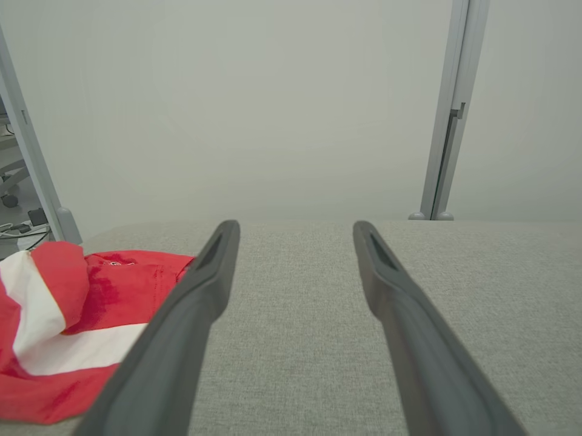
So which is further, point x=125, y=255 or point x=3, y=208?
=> point x=3, y=208
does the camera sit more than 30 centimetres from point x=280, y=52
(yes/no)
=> yes
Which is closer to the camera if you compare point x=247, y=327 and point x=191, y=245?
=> point x=247, y=327
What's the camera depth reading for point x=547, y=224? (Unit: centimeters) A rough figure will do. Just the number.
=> 42
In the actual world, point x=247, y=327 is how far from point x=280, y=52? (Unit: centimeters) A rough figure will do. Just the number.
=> 55
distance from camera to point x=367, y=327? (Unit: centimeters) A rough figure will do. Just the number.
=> 25
